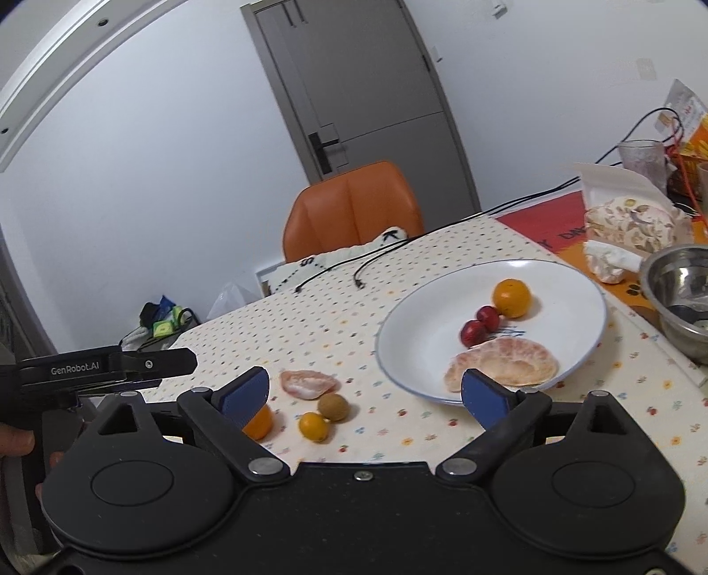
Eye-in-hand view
Prompt: distance from camera to the spot at (275,376)?
A) 121.8cm B) 67.9cm C) 37.9cm
Response: C) 37.9cm

Prompt: i need the depth for the spot at (211,353)
A) 51.2cm B) 86.9cm
Response: A) 51.2cm

Prompt: Tell me if the spot at (90,208) is nearer to the camera than 100cm.
A) No B) Yes
Response: A) No

Prompt: Depth of the spot at (323,407) from the viewer?
A) 27.2cm B) 14.8cm
Response: A) 27.2cm

Prompt: Give me the range from the camera to the spot at (94,182).
A) 43.0cm B) 81.1cm C) 152.9cm
Response: C) 152.9cm

Prompt: How far do you reckon the spot at (90,208) is from the spot at (94,182)?
A) 10.8cm B) 6.4cm C) 30.6cm D) 18.2cm
Response: D) 18.2cm

Prompt: For this image, determine the depth of the spot at (627,424).
A) 11.9cm B) 6.0cm
Response: B) 6.0cm

Prompt: Estimate the camera's range to the spot at (485,181).
A) 626.1cm B) 317.6cm C) 161.1cm
Response: C) 161.1cm

